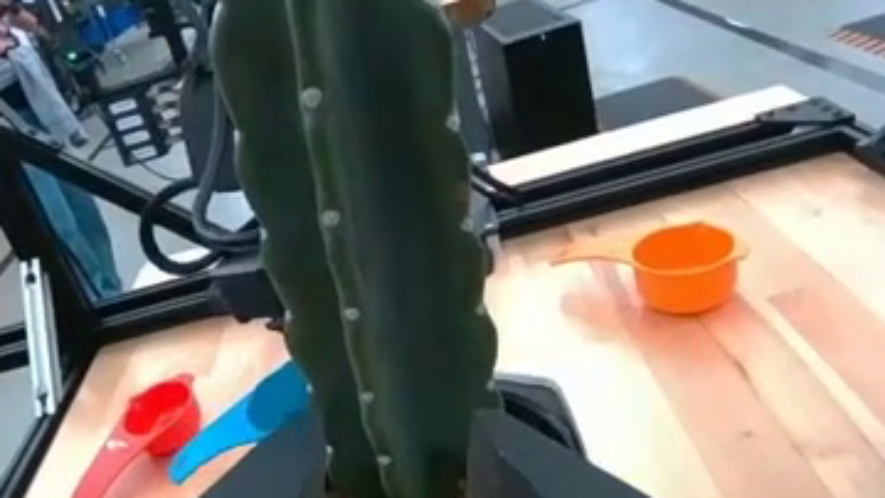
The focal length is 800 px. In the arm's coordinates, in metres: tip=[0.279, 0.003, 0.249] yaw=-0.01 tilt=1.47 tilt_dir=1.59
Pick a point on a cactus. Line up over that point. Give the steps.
Cactus: at (348, 195)
Where the gripper would land: below the picture
Error right in the picture ≈ -0.007 m
Error up in the picture ≈ 0.113 m
Picture right, in the arm's axes = (cos(yaw), sin(yaw)) = (cos(-0.01), sin(-0.01)) = (1.000, -0.010)
Picture up, in the arm's axes = (-sin(yaw), cos(yaw)) = (0.010, 1.000)
Move = error right × picture right + error up × picture up = -0.007 × (1.000, -0.010) + 0.113 × (0.010, 1.000) = (-0.006, 0.113) m
Goal = tip + move = (0.279, 0.003) + (-0.006, 0.113) = (0.273, 0.116) m
Length of the move = √((-0.006)² + 0.113²) = 0.113 m
Already lined up (within 0.02 m)? 0.113 ≥ 0.02, so no
